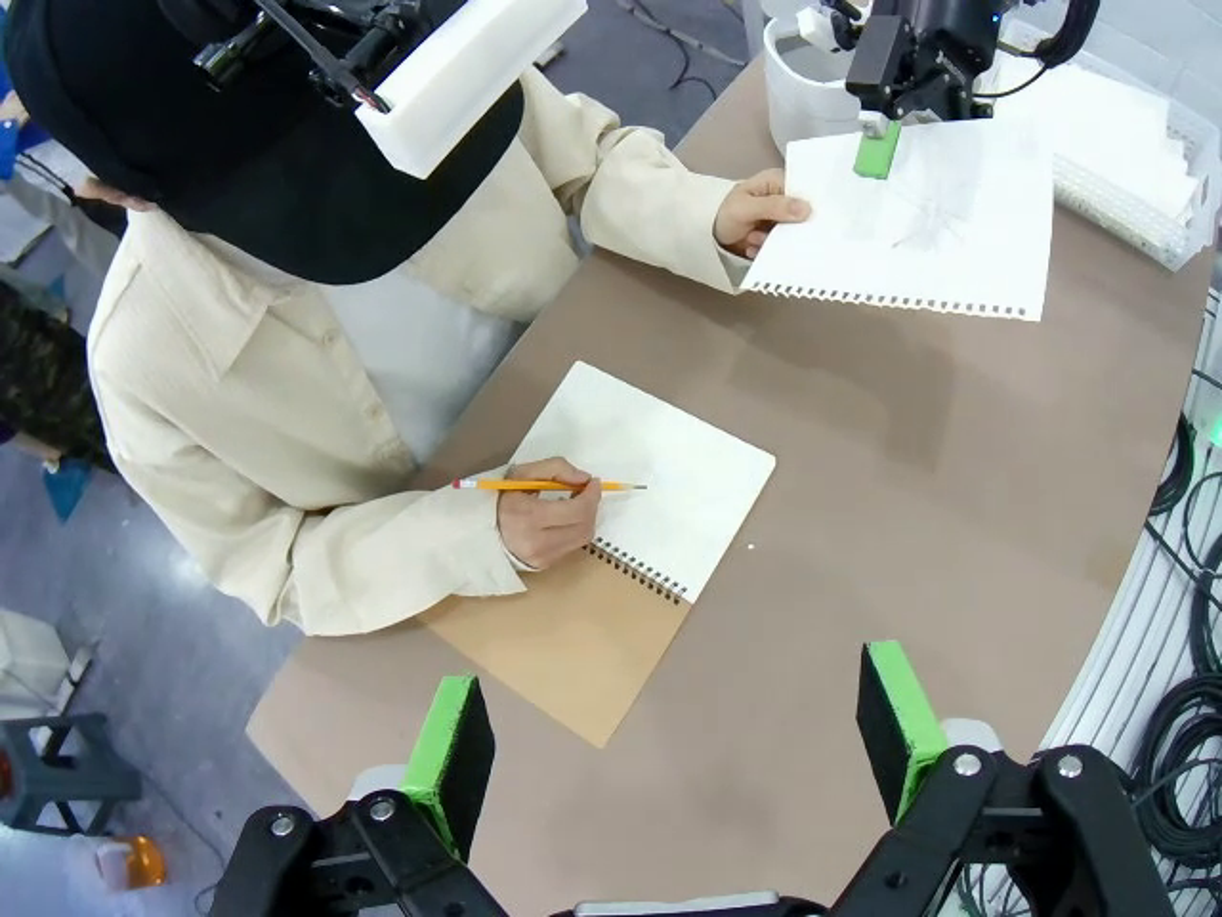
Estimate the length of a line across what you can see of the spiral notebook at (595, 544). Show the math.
Real size ≈ 27.9 cm
Edges: (511, 686), (677, 409)
Apparent size = √((677 − 511)² + (686 − 409)²) = 323 px
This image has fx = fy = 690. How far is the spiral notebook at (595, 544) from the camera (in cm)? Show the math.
Distance from the camera = focal length × real size / apparent size = 690 × 27.9 / 323 = 59.6 cm
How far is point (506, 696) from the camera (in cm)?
56.1
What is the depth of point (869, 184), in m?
0.423
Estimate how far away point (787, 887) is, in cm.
46.5
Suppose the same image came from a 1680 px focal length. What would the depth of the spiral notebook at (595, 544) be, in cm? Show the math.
Distance from the camera = focal length × real size / apparent size = 1680 × 27.9 / 323 = 145.1 cm
